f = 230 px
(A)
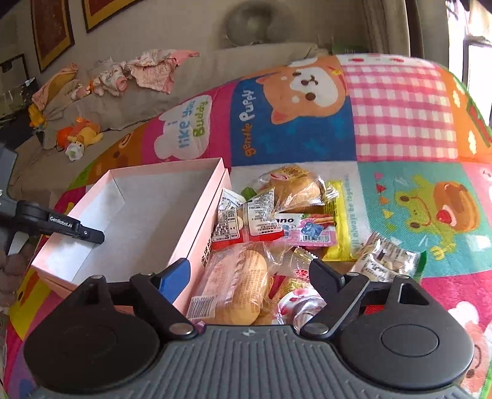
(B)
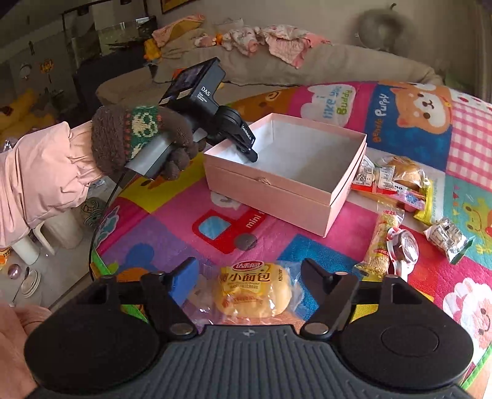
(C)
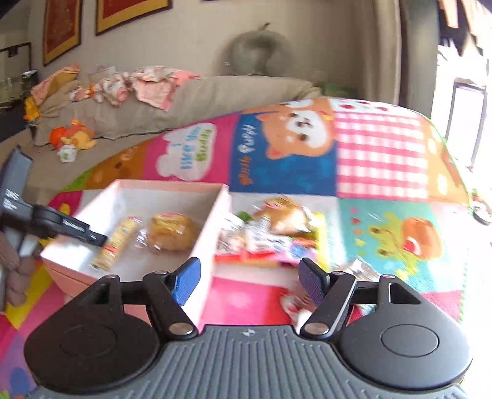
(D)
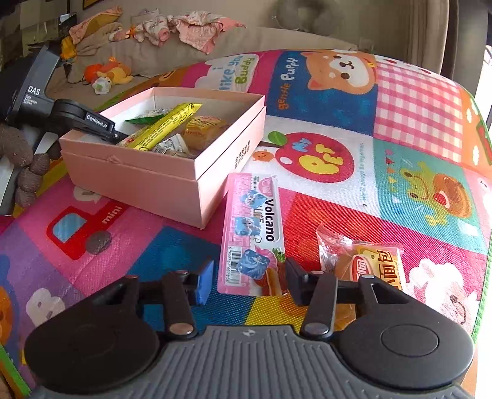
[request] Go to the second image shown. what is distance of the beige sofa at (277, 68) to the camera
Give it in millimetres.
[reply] 1140
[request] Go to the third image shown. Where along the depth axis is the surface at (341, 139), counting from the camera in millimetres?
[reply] 391
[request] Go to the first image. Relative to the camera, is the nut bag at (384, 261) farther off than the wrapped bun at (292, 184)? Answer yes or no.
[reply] no
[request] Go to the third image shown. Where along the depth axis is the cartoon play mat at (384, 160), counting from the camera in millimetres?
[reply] 375
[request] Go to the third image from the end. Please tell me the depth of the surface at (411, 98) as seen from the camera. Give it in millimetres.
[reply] 375
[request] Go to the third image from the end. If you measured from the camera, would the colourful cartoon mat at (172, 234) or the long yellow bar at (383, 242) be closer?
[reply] long yellow bar
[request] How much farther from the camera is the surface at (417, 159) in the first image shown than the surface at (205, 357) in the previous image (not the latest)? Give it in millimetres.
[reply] 242
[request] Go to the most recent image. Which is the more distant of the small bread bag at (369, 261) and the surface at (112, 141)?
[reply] surface at (112, 141)
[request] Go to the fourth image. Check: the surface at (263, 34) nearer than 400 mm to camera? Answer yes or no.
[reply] no
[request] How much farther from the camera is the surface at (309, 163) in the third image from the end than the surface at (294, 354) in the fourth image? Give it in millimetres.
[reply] 356
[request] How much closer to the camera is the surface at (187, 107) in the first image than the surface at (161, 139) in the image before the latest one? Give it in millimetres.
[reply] 69
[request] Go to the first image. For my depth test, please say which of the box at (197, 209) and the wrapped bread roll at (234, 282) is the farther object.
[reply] box
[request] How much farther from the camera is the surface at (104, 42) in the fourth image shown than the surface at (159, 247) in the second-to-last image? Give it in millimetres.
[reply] 861
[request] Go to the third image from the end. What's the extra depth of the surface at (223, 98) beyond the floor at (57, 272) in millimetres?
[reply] 734
